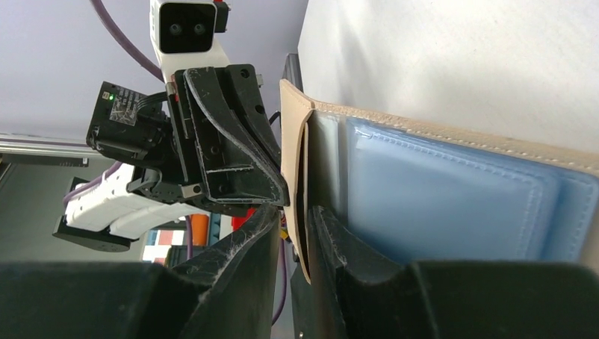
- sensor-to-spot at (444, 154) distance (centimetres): 10
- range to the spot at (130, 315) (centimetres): 3
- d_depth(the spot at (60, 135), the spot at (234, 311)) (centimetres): 67
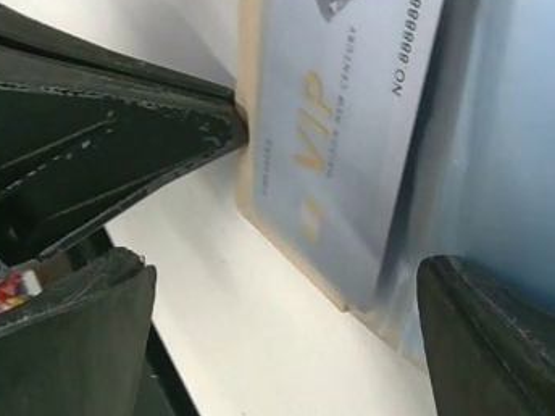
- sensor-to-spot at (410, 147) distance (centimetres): 15
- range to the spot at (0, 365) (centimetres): 9
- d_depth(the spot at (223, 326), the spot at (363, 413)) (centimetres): 6
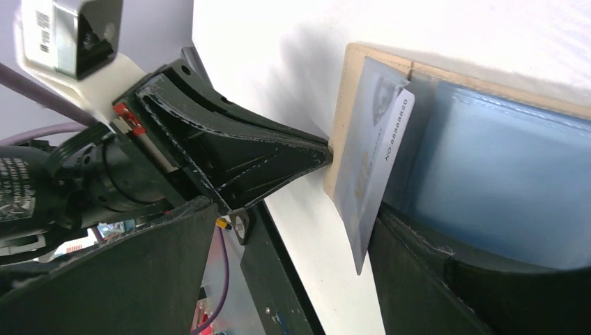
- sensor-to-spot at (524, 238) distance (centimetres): 10
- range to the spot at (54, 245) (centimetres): 22
